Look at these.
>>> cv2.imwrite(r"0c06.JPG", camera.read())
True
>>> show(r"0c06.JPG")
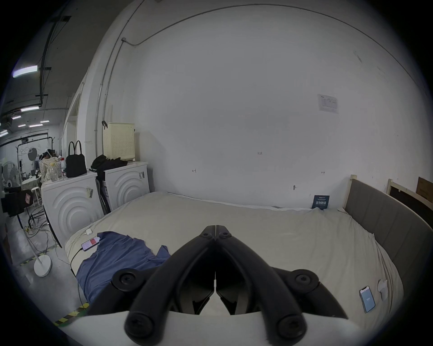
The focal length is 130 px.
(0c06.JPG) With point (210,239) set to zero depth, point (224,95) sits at 96 centimeters.
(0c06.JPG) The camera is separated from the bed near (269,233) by 66 centimeters.
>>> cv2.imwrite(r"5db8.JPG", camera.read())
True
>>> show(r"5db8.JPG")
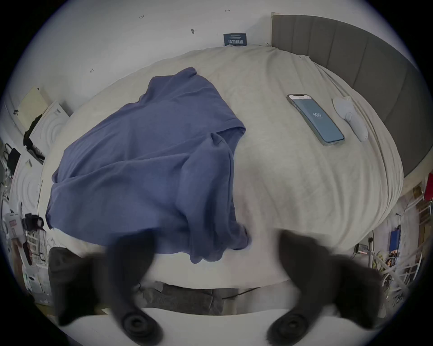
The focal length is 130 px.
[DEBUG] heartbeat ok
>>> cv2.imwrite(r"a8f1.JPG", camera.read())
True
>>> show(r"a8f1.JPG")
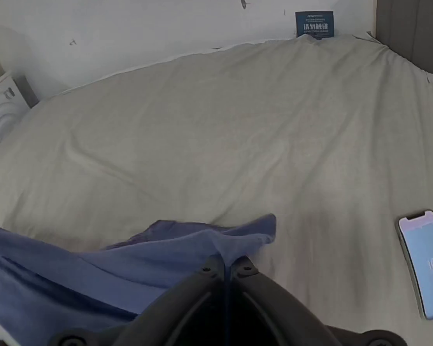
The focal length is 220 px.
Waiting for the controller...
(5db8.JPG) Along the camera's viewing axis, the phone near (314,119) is 19 centimeters out.
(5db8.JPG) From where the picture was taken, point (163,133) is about 22 centimeters away.
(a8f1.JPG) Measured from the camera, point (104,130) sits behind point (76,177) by 11 centimeters.
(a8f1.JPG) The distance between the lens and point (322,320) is 19 centimeters.
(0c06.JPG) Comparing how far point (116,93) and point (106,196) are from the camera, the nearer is point (106,196).
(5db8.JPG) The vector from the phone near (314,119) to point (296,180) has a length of 14 centimeters.
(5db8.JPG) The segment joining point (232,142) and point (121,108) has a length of 38 centimeters.
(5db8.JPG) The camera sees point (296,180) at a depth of 15 centimeters.
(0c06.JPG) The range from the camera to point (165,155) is 140 centimeters.
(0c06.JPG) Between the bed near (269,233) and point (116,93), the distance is 267 centimeters.
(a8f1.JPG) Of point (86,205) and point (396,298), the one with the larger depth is point (86,205).
